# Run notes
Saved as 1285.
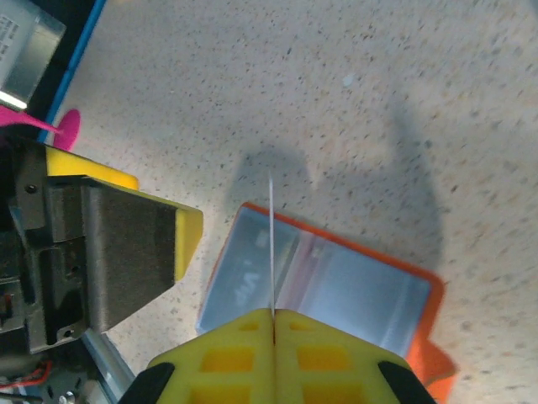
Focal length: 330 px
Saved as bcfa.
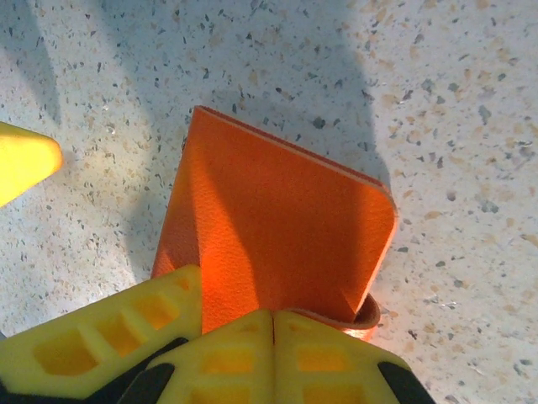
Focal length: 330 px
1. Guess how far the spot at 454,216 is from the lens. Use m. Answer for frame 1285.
roughly 0.169 metres
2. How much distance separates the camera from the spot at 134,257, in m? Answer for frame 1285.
roughly 0.131 metres
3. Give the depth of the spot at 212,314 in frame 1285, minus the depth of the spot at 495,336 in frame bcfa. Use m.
0.145 metres
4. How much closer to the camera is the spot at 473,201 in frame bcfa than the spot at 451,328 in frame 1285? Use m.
0.076 metres
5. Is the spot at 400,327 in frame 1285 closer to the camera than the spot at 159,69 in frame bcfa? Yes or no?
no
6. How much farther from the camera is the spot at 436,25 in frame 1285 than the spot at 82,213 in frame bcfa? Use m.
0.035 metres
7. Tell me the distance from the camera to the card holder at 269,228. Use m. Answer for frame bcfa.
roughly 0.096 metres
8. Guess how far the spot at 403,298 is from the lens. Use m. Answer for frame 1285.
roughly 0.160 metres
